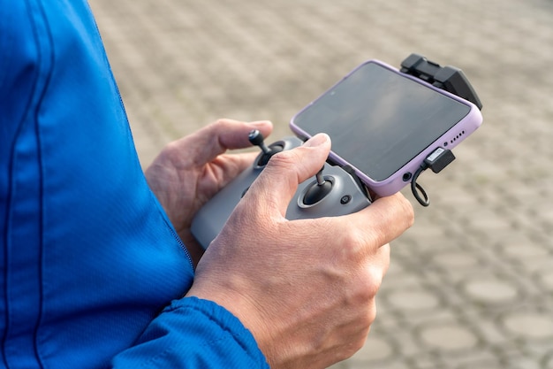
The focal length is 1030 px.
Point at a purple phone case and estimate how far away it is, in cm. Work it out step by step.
Pixel: (415, 161)
Edges: (297, 134), (481, 124)
Size in pixels = sqrt((481 - 297)^2 + (134 - 124)^2) = 184 px
Actual size ≈ 11.4 cm
Distance from the camera = focal length * actual size / size in pixels = 1030 * 11.4 / 184 = 63.8 cm
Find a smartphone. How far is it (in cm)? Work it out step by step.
Pixel: (385, 124)
Edges: (290, 124), (481, 122)
Size in pixels = sqrt((481 - 290)^2 + (124 - 122)^2) = 191 px
Actual size ≈ 12.6 cm
Distance from the camera = focal length * actual size / size in pixels = 1030 * 12.6 / 191 = 67.9 cm
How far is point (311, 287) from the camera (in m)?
0.583
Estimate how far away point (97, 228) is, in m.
0.528
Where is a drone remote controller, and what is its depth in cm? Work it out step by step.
Pixel: (344, 176)
Edges: (193, 232), (477, 96)
Size in pixels = sqrt((477 - 193)^2 + (232 - 96)^2) = 315 px
Actual size ≈ 20.1 cm
Distance from the camera = focal length * actual size / size in pixels = 1030 * 20.1 / 315 = 65.7 cm
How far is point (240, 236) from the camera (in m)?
0.583
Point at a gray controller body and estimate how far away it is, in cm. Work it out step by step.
Pixel: (297, 208)
Edges: (198, 211), (360, 185)
Size in pixels = sqrt((360 - 198)^2 + (211 - 185)^2) = 164 px
Actual size ≈ 10.5 cm
Distance from the camera = focal length * actual size / size in pixels = 1030 * 10.5 / 164 = 65.9 cm
